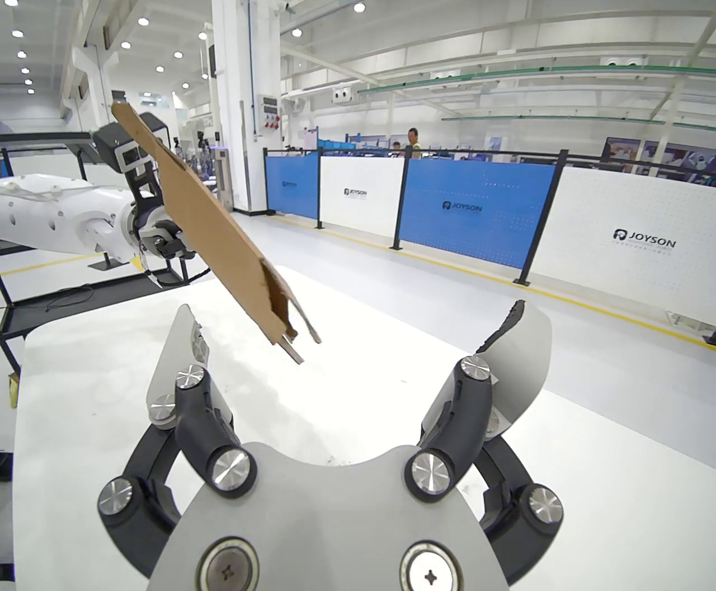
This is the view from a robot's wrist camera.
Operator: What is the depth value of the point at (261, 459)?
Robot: around 6.1 centimeters
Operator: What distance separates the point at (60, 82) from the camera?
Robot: around 468.2 centimeters
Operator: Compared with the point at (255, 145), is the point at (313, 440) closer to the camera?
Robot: yes
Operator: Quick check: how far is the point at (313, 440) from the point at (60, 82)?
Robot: around 800.6 centimeters
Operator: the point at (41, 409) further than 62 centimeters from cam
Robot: no
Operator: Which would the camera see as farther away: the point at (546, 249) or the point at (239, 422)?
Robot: the point at (546, 249)
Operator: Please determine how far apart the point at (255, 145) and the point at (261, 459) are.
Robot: around 448.8 centimeters
